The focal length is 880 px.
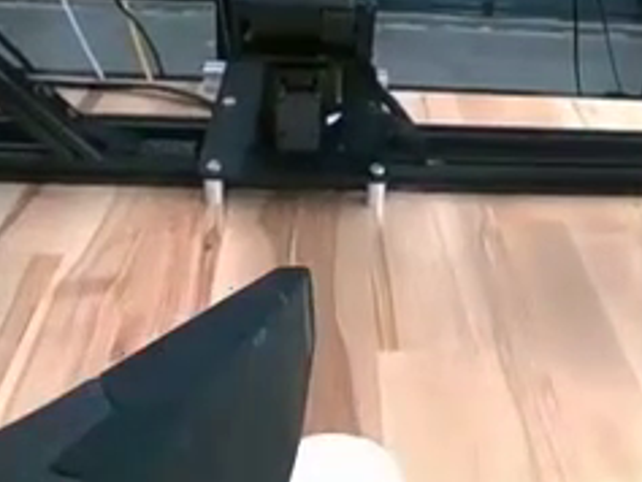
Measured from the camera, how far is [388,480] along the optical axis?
1.008 feet

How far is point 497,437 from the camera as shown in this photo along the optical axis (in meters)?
0.413

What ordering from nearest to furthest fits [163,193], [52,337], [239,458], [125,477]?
1. [125,477]
2. [239,458]
3. [52,337]
4. [163,193]

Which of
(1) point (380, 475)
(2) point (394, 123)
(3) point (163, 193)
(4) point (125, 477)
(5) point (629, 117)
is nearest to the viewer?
(4) point (125, 477)

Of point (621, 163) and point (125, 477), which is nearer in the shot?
point (125, 477)

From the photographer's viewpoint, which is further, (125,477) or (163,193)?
(163,193)

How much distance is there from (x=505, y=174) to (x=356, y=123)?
0.113 metres

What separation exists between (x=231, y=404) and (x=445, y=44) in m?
3.358

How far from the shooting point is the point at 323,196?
0.606m

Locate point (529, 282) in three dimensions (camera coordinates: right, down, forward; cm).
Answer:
(12.6, 2.5, 52.0)

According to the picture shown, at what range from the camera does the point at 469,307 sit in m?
0.501

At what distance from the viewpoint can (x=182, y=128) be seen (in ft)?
2.106

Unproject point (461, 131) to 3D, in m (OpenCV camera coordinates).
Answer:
(0.110, -0.084, 0.667)

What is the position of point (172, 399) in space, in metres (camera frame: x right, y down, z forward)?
(-0.011, 0.012, 0.075)

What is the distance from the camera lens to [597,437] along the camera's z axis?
16.21 inches

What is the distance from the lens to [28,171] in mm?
608

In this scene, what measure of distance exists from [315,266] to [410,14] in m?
3.144

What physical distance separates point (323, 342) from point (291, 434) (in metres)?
0.372

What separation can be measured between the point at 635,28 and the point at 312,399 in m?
3.313

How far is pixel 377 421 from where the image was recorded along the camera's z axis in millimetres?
423

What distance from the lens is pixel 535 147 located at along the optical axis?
65.3cm

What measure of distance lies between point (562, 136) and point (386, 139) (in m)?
0.146
